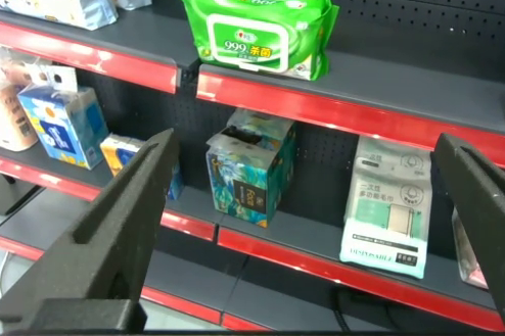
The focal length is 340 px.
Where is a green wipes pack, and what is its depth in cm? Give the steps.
Position in the image: (262, 30)
Edge pixels: (190, 23), (328, 38)
Apparent span = √((328 − 190)² + (38 − 23)²) = 139 px
True span ≈ 18.7 cm
Distance from the camera = focal length × true span ÷ apparent span = 340 × 18.7 ÷ 139 = 45.7 cm
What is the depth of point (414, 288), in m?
0.67
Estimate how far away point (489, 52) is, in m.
0.59
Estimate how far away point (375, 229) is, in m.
0.69
